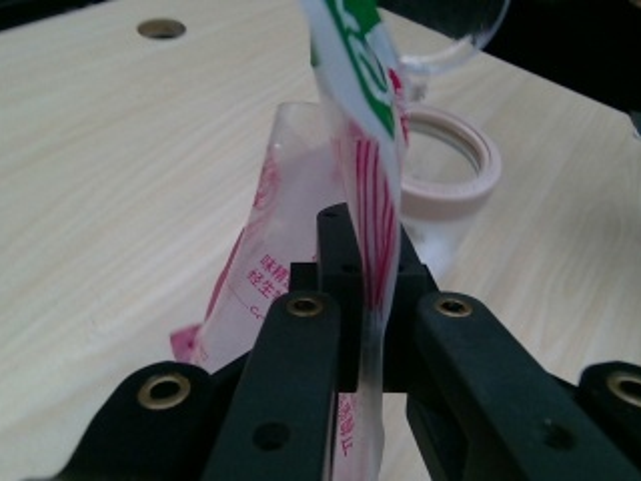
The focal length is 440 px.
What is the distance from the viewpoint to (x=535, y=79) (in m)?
0.492

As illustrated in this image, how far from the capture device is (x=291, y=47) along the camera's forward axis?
1.531 feet

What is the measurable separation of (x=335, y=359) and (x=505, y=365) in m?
0.024

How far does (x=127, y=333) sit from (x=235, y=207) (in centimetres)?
11.1

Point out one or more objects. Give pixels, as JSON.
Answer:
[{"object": "film", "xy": [369, 211]}]

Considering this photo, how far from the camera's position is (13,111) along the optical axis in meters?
0.344

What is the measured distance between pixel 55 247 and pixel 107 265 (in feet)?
0.118

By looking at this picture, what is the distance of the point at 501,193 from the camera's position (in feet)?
1.161

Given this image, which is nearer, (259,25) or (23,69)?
(23,69)

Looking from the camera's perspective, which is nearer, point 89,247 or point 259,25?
point 89,247

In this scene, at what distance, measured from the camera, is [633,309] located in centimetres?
29.3

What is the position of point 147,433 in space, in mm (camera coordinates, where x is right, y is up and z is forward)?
(-21, -23, 52)

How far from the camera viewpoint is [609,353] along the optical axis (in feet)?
0.880

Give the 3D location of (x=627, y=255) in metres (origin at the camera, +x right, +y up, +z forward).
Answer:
(0.234, -0.011, 0.327)

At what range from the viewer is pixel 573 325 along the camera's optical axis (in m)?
0.279

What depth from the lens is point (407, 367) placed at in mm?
82

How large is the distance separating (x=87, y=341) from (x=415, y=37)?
481 mm

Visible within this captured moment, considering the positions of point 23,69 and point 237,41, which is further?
point 237,41
